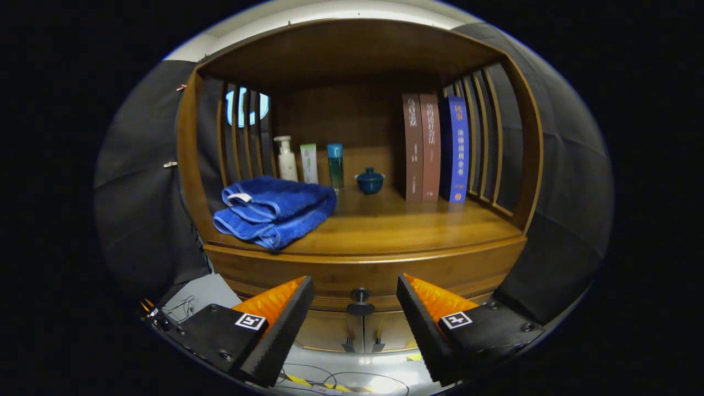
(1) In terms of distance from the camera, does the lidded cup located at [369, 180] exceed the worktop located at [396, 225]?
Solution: Yep
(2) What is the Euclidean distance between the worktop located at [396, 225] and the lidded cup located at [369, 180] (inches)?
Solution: 6.7
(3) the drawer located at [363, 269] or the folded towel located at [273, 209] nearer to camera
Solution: drawer
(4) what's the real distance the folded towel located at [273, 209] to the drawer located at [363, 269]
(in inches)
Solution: 6.0
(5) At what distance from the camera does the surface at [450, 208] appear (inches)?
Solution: 12.5
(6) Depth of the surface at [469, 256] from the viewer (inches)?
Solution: 7.4
